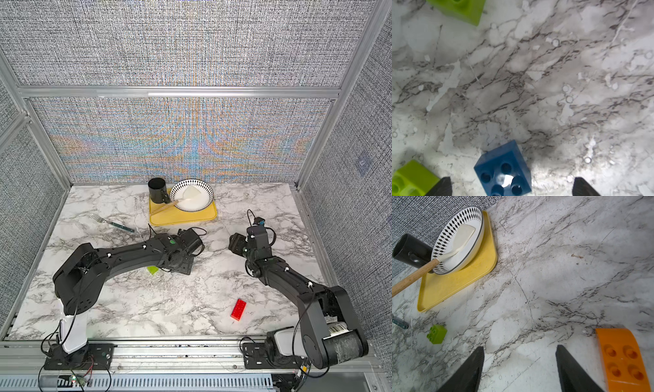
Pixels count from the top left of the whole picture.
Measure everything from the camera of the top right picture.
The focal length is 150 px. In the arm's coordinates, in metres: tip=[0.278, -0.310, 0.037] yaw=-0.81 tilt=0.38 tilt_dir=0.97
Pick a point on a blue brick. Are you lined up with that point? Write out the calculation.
Blue brick: pixel (502, 173)
Going straight down, the gripper lands at: (510, 180)
Offset right in the image ≈ -0.004 m
Offset up in the image ≈ 0.004 m
Image right, in the arm's axes = (cos(yaw), sin(yaw)) = (cos(-0.81), sin(-0.81)) = (0.689, -0.724)
Image up, in the arm's axes = (-sin(yaw), cos(yaw)) = (0.724, 0.689)
Move = offset right × image right + offset up × image up = -0.004 × (0.689, -0.724) + 0.004 × (0.724, 0.689) = (0.000, 0.006) m
Target = tip + move = (0.278, -0.310) + (0.000, 0.006) = (0.278, -0.304) m
Length of the move = √(0.000² + 0.006²) = 0.006 m
Lined up (within 0.02 m)? 0.006 < 0.02, so yes
